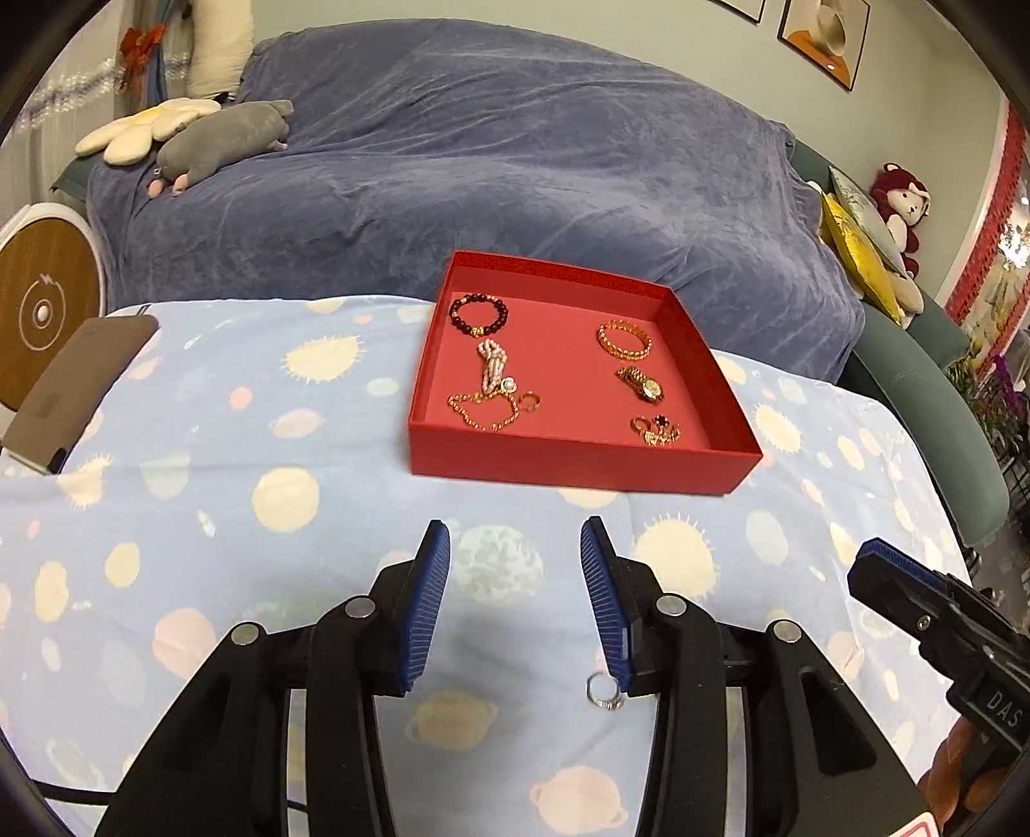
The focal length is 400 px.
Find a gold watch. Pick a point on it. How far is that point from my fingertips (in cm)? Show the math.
Where the fingertips would meet: pixel (516, 537), depth ≈ 13.1 cm
Gold watch: pixel (642, 384), depth ≈ 33.4 cm
Ahead = object depth - fingertip depth = 33.4 - 13.1 = 20.3 cm
Right of the fingertips ≈ 10.9 cm
Down from the fingertips ≈ -7.7 cm
Straight-line distance = √(ahead² + right² + down²) = √(20.3² + 10.9² + (-7.7)²) = 24.3 cm
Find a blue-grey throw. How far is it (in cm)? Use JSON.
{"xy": [515, 161], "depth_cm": 85.3}
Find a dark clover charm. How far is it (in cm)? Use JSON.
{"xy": [660, 421], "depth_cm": 31.9}
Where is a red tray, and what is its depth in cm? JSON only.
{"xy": [579, 461], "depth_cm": 24.0}
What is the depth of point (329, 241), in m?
0.670
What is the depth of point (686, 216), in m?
0.847
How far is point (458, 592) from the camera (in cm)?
20.4
